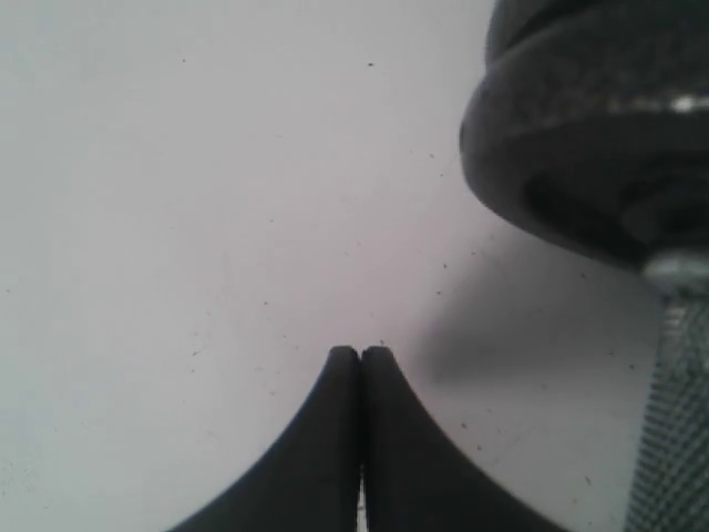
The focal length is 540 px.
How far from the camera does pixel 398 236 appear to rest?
139 millimetres

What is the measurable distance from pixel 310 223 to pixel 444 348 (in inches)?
1.92

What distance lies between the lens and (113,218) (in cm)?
17.0

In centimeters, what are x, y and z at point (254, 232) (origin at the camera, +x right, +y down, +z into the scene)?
(-2.8, -0.3, 15.3)

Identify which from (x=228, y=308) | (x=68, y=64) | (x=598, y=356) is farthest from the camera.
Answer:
(x=68, y=64)

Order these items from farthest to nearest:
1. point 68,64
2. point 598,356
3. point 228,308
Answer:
point 68,64 > point 228,308 > point 598,356

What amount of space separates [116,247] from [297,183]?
0.061 meters

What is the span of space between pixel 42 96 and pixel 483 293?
16.5 cm

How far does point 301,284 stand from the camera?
0.145 metres

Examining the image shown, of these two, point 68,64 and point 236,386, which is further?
point 68,64

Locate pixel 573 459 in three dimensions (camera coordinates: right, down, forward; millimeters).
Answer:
(46, 46, 116)

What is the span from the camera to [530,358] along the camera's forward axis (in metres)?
0.123

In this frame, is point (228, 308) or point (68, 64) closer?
point (228, 308)

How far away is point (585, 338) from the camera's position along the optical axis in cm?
12.0

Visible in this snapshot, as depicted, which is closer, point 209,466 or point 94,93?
point 209,466

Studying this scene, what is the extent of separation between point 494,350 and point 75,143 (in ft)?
0.486

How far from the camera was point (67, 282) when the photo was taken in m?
0.169

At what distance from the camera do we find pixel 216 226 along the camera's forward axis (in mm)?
158

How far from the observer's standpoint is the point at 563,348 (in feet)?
0.398

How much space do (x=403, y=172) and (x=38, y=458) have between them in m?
0.132

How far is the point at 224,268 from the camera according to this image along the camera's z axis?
153mm

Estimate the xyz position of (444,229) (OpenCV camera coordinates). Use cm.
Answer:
(2.3, -0.3, 13.6)
